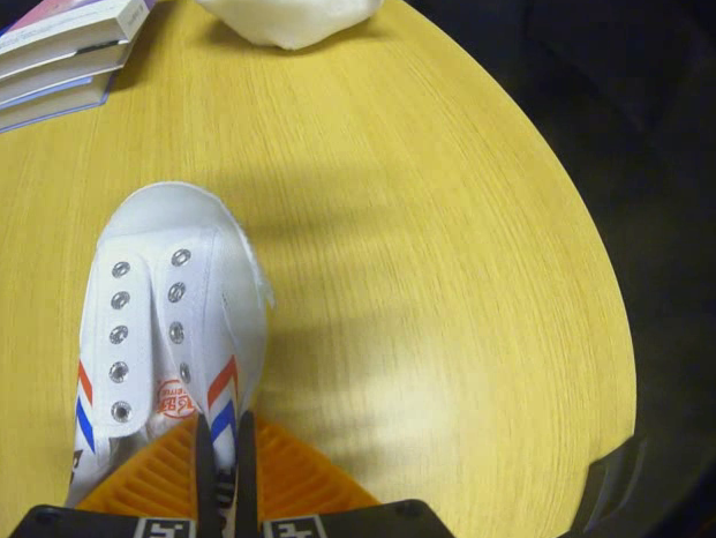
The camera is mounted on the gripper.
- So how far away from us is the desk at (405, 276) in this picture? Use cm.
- Looks like 21.1 cm.
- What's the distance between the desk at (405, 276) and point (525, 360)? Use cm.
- Estimated: 9.2 cm.
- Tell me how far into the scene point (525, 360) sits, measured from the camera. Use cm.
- 20.0 cm or so.
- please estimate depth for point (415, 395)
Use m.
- Estimated at 0.186 m.
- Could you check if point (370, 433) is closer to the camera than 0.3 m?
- Yes.
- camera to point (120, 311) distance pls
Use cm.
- Roughly 12.6 cm.
